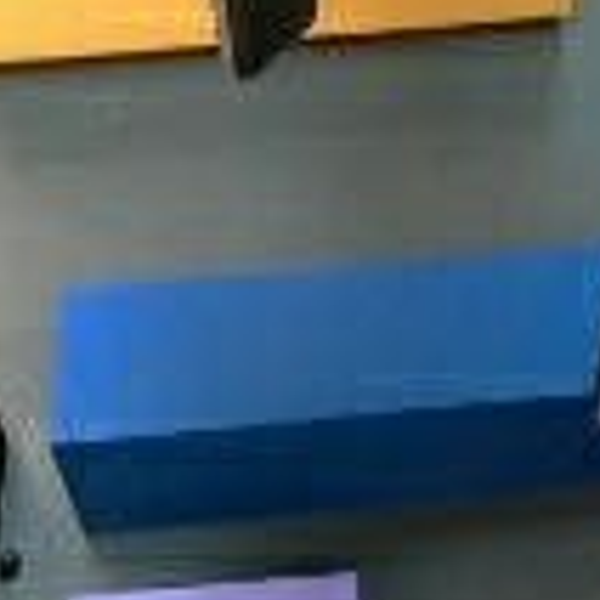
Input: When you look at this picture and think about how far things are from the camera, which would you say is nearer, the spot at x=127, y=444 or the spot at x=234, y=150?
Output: the spot at x=127, y=444
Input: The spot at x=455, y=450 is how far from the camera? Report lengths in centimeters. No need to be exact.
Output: 23 centimeters
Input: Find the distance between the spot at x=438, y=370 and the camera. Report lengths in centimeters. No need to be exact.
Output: 22 centimeters
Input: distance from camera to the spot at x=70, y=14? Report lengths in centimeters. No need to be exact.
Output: 32 centimeters
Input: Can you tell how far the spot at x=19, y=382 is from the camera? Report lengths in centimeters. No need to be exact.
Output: 27 centimeters
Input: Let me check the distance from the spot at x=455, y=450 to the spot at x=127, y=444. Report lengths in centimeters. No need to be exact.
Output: 8 centimeters
